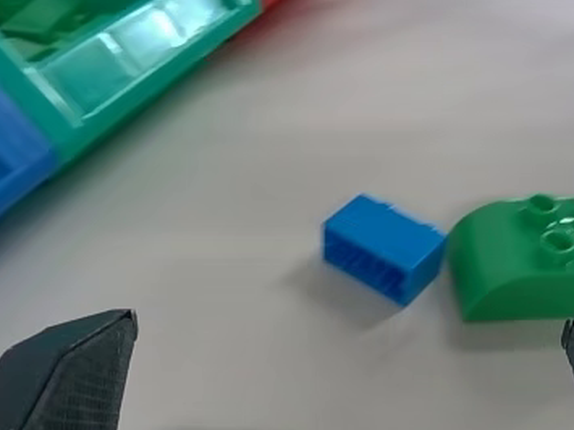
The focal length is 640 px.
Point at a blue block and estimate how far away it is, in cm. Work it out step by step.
Location: (377, 244)
Edge pixels: (332, 216), (434, 276)
Size in the image = √((434 − 332)² + (276 − 216)²) = 118 px
Physical size ≈ 3.5 cm
Distance from the camera = focal length × physical size ÷ size in the image = 640 × 3.5 ÷ 118 = 19.0 cm
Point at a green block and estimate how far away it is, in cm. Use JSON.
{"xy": [539, 257], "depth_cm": 17.1}
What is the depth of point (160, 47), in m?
0.24
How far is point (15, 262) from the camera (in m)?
0.21
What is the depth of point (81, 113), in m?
0.21
